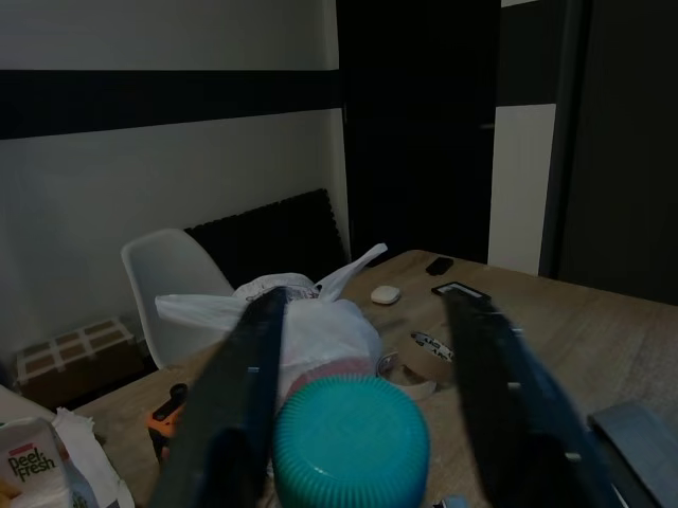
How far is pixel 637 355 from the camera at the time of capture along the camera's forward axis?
622 mm

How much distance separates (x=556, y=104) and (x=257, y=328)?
1130mm

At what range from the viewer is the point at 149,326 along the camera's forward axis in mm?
1074

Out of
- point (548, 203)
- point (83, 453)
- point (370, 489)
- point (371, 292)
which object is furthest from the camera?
point (548, 203)

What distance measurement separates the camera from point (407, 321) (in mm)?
753

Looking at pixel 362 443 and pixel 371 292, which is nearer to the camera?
pixel 362 443

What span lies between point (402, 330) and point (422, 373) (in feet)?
0.54

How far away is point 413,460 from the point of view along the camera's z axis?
0.245 feet

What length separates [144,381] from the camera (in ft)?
2.08

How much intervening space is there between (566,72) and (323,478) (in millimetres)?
1166

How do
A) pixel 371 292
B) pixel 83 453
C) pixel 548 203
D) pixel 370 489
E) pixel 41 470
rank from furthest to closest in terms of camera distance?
1. pixel 548 203
2. pixel 371 292
3. pixel 83 453
4. pixel 41 470
5. pixel 370 489

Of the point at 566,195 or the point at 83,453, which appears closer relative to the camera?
the point at 83,453

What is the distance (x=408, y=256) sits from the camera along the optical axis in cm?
105.1

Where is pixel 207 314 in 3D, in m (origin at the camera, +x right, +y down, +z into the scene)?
(-0.164, 0.076, 0.523)

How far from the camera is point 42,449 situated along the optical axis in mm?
234

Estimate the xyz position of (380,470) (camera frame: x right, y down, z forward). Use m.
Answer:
(0.006, 0.037, 0.072)

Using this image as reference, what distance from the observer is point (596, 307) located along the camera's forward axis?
763 mm

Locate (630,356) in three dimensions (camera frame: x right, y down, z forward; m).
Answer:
(0.417, 0.151, 0.621)

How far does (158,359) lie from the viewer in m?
1.03

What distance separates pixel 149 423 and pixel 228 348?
16.50 inches

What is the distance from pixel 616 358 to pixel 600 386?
8.3 cm

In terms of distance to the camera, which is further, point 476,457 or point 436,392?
point 436,392

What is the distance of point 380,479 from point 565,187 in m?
1.25
